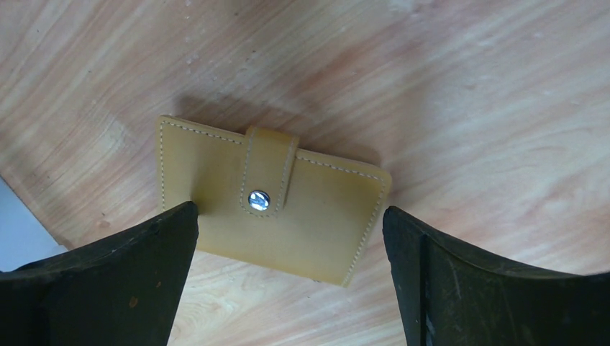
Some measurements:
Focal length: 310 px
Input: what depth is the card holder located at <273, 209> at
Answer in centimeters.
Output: Around 14.5 centimeters.
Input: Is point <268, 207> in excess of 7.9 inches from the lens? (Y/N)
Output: N.
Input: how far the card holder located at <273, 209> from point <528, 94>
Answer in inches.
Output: Around 4.6 inches.
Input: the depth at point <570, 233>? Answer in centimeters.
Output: Around 14.9 centimeters.
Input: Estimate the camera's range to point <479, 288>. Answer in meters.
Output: Around 0.066 meters.
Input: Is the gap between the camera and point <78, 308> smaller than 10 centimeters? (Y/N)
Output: Y.
